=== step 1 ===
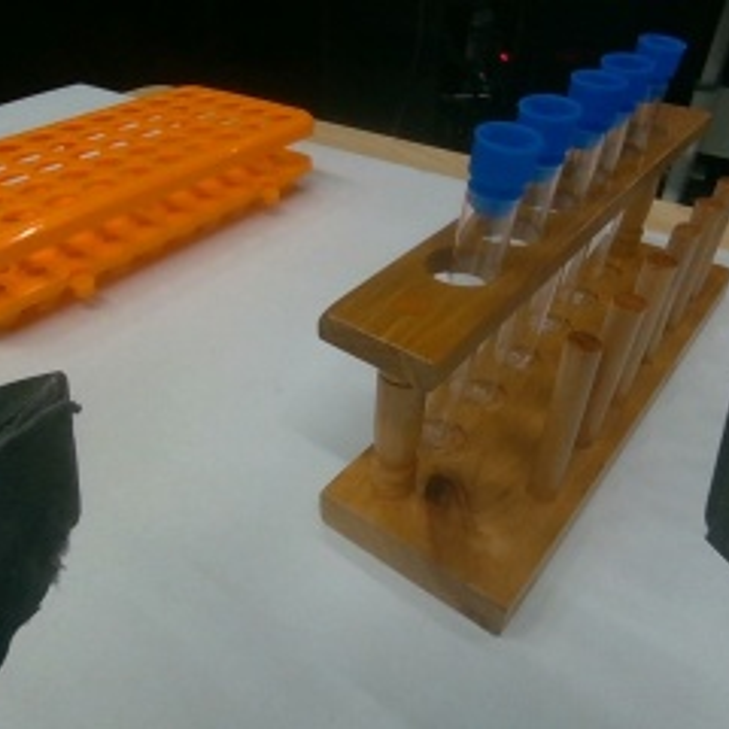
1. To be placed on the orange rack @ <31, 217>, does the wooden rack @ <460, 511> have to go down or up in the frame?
Up.
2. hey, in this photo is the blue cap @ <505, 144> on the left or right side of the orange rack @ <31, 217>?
Right.
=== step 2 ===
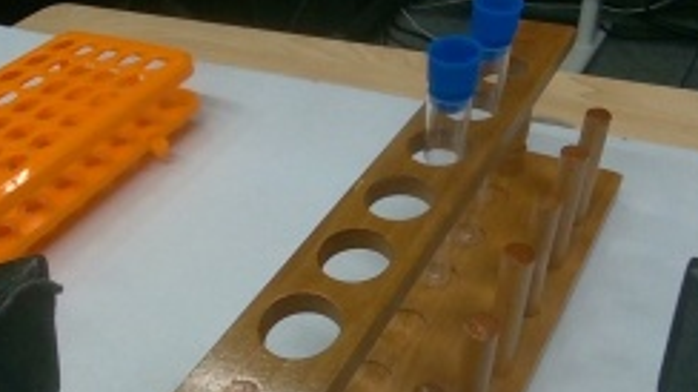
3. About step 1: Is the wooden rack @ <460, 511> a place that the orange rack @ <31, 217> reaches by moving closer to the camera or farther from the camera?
Closer.
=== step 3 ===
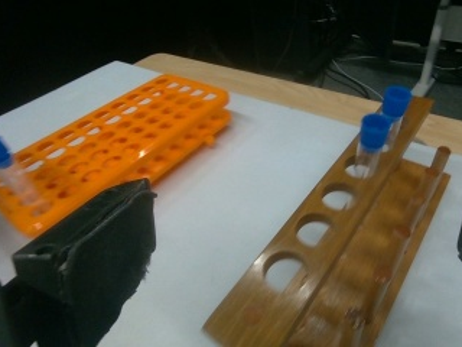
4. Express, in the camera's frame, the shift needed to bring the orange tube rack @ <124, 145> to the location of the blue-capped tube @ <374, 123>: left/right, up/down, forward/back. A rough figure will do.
207 millimeters right, 0 millimeters up, 134 millimeters back.
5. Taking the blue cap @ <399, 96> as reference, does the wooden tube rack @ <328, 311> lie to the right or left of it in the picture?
Left.
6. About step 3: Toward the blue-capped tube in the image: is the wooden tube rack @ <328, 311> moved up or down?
Up.
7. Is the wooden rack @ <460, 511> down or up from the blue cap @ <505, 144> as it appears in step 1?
Down.
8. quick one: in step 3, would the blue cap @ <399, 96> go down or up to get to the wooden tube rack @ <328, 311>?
Down.
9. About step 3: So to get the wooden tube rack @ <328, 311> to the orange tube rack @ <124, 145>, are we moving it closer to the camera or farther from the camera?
Farther.
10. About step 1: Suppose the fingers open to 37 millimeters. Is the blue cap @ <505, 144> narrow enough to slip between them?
Yes.
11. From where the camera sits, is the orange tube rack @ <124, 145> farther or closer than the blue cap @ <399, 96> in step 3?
Farther.
